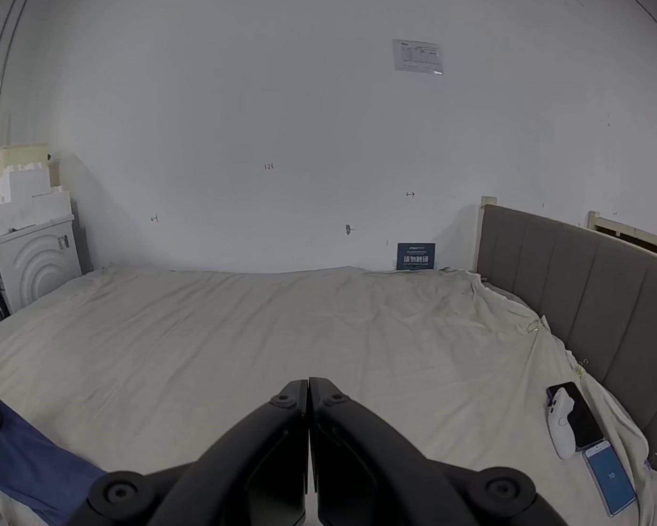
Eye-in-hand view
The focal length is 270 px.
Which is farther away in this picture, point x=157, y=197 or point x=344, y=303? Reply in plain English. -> The farther one is point x=157, y=197.
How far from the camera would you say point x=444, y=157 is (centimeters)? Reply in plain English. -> About 105.8 cm.
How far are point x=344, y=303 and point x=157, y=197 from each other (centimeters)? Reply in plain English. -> Close to 107.4 cm.
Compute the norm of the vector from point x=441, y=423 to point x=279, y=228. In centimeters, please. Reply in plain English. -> Estimated: 99.7 cm.
